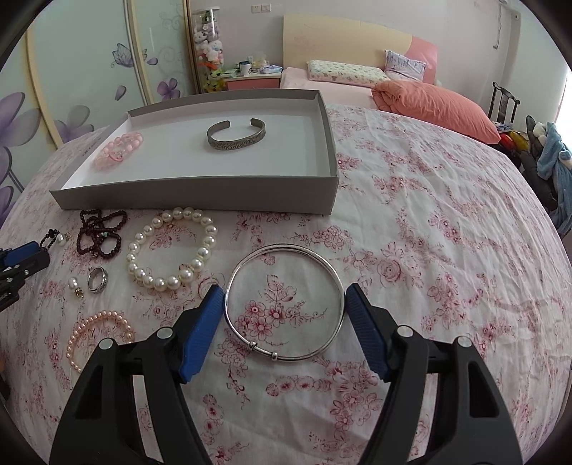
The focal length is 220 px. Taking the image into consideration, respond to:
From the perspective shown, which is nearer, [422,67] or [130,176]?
[130,176]

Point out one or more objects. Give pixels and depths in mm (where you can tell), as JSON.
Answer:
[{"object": "white pearl bracelet", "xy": [172, 247]}, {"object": "engraved silver cuff", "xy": [236, 138], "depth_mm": 228}, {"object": "grey tray", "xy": [197, 197], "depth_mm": 148}, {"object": "ring", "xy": [97, 280]}, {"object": "thin silver bangle", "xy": [286, 248]}]

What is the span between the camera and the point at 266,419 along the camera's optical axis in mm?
79

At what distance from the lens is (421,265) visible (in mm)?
132

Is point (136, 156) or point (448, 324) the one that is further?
point (136, 156)

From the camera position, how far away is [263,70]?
1496mm

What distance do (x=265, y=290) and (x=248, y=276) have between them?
14 mm

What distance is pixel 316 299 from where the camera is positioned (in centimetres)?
12.1

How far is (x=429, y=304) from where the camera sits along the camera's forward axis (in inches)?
4.48

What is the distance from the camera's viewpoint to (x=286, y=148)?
0.21 meters

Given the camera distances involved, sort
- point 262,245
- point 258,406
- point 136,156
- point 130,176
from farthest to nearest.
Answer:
point 136,156, point 130,176, point 262,245, point 258,406

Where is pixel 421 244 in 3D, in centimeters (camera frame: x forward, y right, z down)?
(14.2, 10.1, 0.9)

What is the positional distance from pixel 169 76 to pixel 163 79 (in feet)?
0.33

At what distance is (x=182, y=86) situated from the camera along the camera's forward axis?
150.5 cm

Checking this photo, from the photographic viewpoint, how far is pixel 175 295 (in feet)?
0.40

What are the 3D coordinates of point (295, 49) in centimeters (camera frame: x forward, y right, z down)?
(143.5, 8.0, -159.7)

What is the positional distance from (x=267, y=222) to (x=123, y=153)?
0.23 metres

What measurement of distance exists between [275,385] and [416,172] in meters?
0.23
